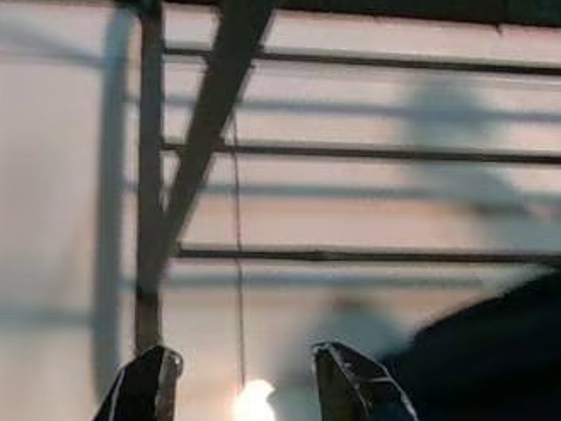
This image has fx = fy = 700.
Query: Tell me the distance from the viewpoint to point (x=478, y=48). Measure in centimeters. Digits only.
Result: 95.3
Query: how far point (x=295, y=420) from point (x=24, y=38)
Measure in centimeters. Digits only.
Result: 54.6
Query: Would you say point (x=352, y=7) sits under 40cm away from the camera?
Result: no
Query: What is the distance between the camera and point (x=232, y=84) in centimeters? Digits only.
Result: 29.4
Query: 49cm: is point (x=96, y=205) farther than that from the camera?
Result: yes
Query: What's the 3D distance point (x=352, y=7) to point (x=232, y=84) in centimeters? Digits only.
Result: 66.6
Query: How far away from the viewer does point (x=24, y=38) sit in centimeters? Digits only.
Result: 80.9
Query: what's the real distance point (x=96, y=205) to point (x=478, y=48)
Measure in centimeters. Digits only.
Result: 54.5
